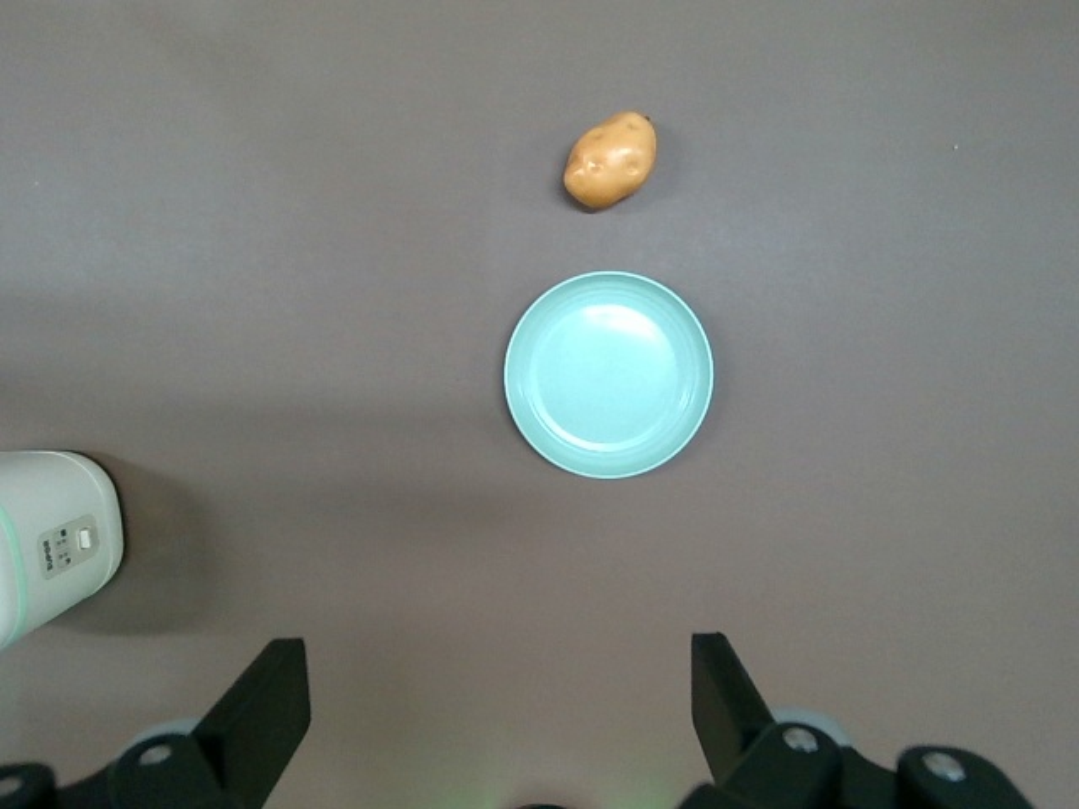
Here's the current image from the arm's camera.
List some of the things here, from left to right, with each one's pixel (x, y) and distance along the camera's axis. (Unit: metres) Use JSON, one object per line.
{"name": "turquoise plate", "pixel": [609, 375], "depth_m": 0.635}
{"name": "brown potato", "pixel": [609, 162], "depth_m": 0.568}

